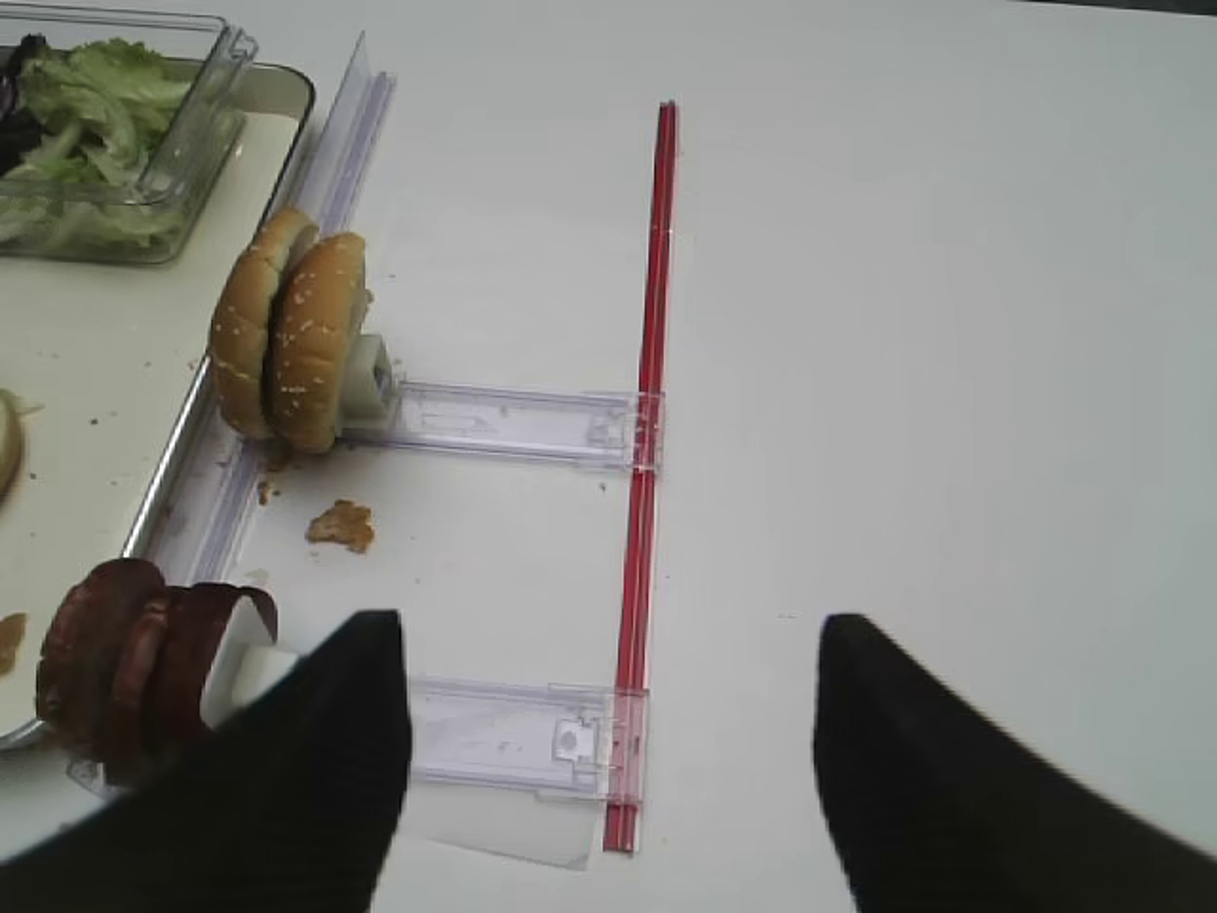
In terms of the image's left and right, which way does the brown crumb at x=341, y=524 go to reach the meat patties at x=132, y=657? left
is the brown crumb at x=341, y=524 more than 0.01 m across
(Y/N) Y.
